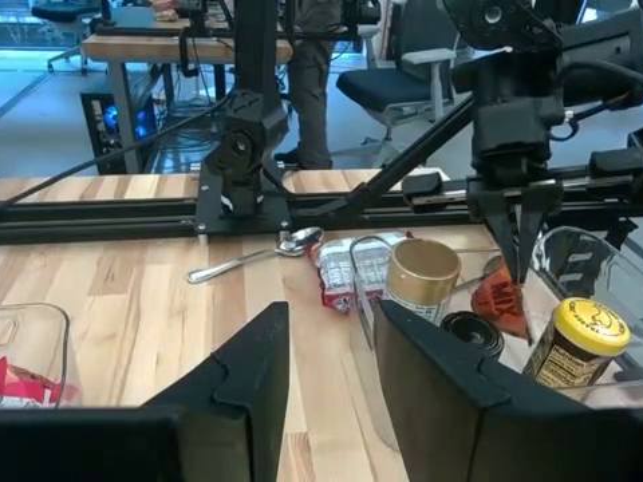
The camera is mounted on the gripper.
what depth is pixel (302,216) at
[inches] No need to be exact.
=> Close to 23 inches.
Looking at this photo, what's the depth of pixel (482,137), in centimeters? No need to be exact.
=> Depth: 34 centimeters.
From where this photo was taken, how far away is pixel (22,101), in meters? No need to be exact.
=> 3.37 meters, roughly.
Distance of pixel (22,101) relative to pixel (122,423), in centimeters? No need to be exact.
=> About 427 centimeters.
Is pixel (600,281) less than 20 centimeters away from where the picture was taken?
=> no
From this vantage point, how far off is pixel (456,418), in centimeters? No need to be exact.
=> Maybe 7 centimeters.
